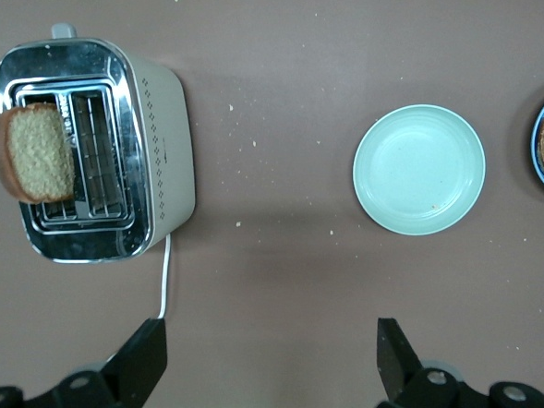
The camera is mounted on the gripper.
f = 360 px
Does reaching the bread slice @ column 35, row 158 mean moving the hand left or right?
The bread slice @ column 35, row 158? left.

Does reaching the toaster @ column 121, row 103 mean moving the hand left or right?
The toaster? left.

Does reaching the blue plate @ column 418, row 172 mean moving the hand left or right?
The blue plate @ column 418, row 172? right.

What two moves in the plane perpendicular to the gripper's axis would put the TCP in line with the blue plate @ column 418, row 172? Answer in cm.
It's 19.9 cm right and 5.6 cm up.

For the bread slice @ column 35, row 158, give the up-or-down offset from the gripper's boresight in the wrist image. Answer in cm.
That's 7.7 cm up, gripper frame.

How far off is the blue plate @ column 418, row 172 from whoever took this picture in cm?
Around 54.9 cm.

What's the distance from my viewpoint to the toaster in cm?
The toaster sits about 37.6 cm away.

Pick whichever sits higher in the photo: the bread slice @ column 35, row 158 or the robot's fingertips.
The bread slice @ column 35, row 158 is higher in the photo.

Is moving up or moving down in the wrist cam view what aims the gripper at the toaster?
Go up.

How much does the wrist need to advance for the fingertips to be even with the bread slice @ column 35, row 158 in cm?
Close to 21.3 cm.

